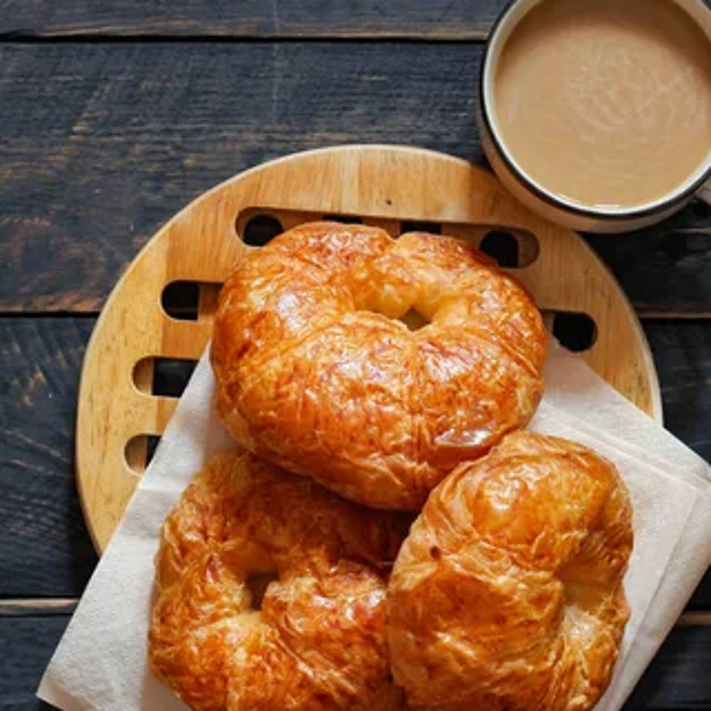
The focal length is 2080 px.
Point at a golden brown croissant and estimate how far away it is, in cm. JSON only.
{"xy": [372, 365], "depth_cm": 65.5}
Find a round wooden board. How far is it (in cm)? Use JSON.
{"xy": [289, 198], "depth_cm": 71.2}
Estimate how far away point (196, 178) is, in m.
0.736
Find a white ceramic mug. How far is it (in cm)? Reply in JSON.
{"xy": [707, 174], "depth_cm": 67.5}
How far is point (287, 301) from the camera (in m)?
0.666
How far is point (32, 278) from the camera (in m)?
0.738
